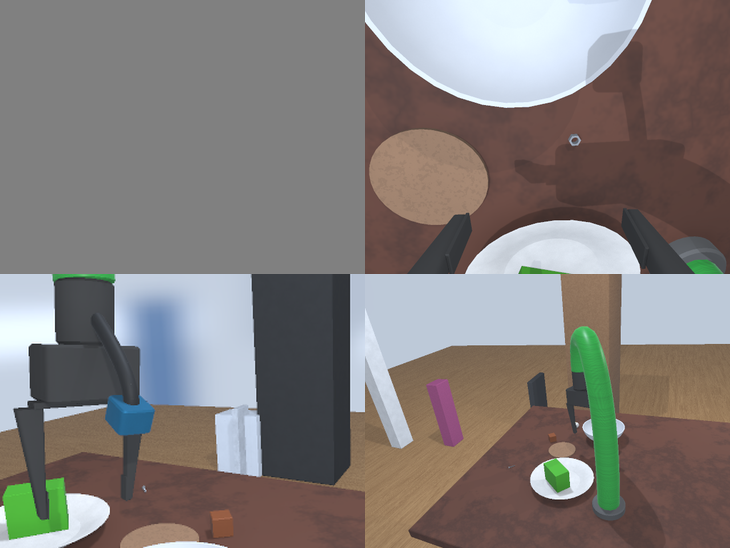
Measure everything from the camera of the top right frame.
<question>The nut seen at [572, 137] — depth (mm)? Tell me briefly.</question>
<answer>Seen from the camera, the nut seen at [572, 137] lies at a depth of 196 mm.</answer>
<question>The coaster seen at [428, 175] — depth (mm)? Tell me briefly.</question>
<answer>Seen from the camera, the coaster seen at [428, 175] lies at a depth of 196 mm.</answer>
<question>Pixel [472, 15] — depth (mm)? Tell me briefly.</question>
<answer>Seen from the camera, pixel [472, 15] lies at a depth of 153 mm.</answer>
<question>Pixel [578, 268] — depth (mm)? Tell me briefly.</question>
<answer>Seen from the camera, pixel [578, 268] lies at a depth of 262 mm.</answer>
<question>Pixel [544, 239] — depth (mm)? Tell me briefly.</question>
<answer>Seen from the camera, pixel [544, 239] lies at a depth of 238 mm.</answer>
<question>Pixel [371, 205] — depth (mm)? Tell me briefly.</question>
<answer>Seen from the camera, pixel [371, 205] lies at a depth of 205 mm.</answer>
